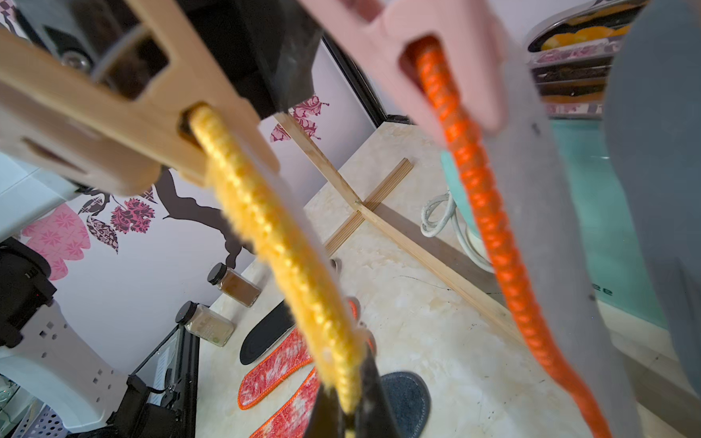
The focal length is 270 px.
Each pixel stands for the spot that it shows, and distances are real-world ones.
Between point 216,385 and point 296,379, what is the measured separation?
208 mm

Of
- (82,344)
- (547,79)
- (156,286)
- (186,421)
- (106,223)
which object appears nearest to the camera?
(547,79)

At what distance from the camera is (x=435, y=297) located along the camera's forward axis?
35.5 cm

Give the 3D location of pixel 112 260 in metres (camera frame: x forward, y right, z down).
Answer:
(0.642, -0.576, 0.093)

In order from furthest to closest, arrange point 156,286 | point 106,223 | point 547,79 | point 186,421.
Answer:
1. point 156,286
2. point 106,223
3. point 186,421
4. point 547,79

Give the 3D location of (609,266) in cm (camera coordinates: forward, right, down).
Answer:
(19.0, 18.0, 3.0)

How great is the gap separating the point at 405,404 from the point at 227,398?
34.3 centimetres

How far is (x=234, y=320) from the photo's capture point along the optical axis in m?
0.603

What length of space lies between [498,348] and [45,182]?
1.337ft

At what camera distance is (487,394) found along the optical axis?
0.266m

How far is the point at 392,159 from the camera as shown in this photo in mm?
606

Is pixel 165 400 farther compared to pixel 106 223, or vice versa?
pixel 106 223

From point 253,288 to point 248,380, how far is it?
7.14 inches

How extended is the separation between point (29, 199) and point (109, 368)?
318 millimetres

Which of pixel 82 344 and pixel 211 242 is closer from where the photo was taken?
pixel 82 344

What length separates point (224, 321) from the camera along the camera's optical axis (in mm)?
570

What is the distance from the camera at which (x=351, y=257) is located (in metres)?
0.495

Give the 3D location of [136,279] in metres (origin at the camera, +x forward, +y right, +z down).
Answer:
(0.679, -0.545, 0.143)

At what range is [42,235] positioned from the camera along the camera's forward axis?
0.571m

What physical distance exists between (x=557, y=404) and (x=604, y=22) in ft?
0.937

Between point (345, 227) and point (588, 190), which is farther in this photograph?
point (345, 227)

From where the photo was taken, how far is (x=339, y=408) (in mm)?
66

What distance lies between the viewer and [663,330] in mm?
198
